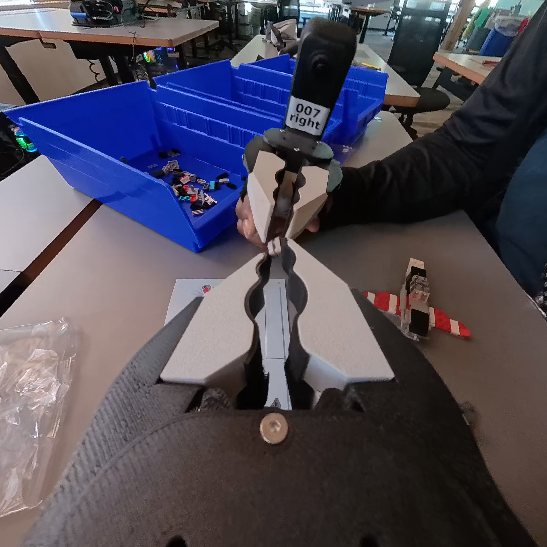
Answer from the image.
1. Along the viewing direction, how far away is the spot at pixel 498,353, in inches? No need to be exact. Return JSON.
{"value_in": 9}
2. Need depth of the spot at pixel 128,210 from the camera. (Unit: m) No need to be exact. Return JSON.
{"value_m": 0.31}
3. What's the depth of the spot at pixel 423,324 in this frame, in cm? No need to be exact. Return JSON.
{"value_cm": 23}
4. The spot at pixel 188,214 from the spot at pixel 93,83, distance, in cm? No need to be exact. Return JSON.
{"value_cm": 405}
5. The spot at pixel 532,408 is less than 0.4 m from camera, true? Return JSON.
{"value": true}
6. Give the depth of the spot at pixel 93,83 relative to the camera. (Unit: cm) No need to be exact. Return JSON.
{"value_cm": 289}
